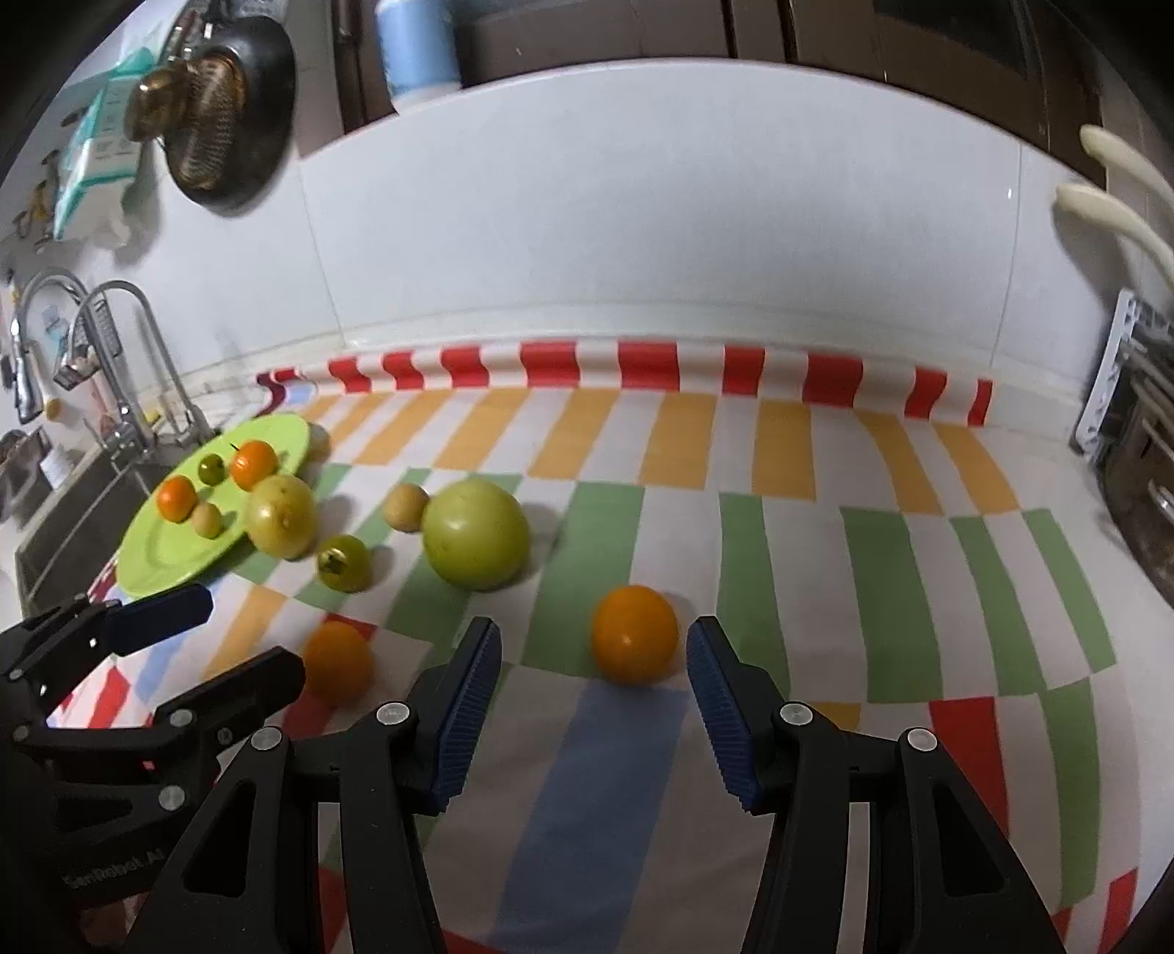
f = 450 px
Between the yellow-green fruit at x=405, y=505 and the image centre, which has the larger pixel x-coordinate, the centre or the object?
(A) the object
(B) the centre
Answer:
(B) the centre
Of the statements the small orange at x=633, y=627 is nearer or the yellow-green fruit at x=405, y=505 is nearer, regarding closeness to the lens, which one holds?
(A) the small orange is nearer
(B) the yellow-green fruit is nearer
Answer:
(A) the small orange is nearer
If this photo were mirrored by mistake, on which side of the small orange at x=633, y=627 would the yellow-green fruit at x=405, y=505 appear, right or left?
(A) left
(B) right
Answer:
(B) right
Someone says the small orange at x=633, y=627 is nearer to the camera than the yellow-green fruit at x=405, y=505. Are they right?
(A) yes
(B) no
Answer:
(A) yes
